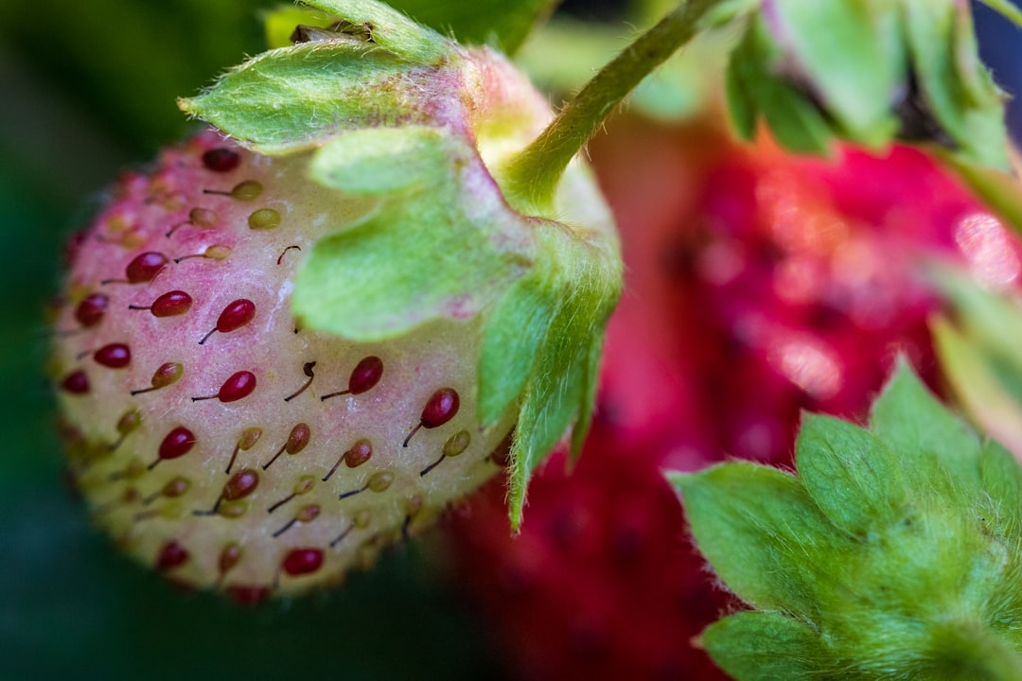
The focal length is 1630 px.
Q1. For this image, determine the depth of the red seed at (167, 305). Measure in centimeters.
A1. 6.8 cm

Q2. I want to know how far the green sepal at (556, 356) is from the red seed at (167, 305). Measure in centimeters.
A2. 1.6 cm

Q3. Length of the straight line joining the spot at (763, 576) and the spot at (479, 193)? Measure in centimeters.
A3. 2.0 cm

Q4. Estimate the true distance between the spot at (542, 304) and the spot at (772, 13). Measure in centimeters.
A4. 1.4 cm

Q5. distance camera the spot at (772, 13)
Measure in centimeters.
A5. 5.9 cm

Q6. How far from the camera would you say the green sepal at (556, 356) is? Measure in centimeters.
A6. 6.6 cm

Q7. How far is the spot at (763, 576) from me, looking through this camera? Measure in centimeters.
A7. 6.9 cm

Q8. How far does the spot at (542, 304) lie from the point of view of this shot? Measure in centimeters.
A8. 6.4 cm

